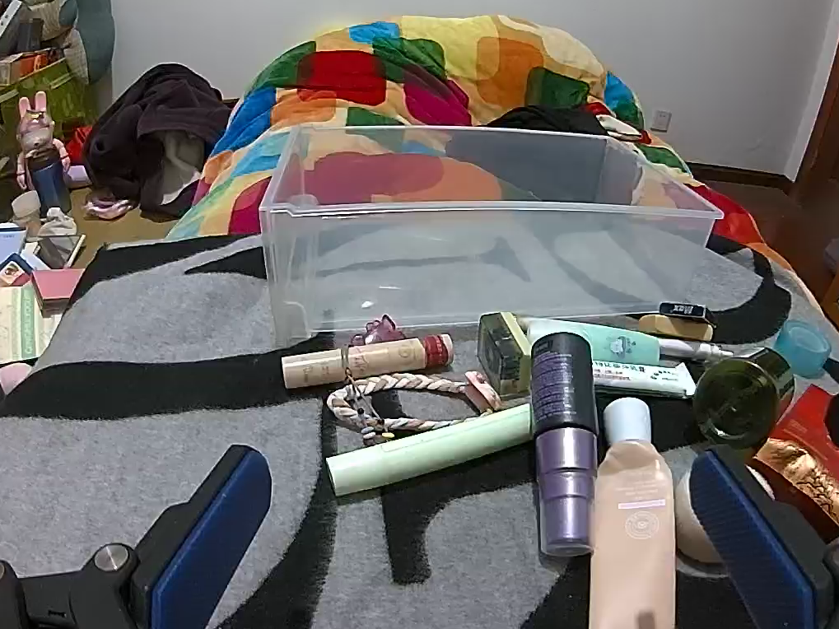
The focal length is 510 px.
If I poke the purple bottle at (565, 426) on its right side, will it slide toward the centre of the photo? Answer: Yes
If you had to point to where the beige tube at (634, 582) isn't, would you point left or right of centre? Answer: Left
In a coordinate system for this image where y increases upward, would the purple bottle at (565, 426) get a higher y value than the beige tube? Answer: Yes
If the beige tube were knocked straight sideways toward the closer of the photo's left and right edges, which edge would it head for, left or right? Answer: Right
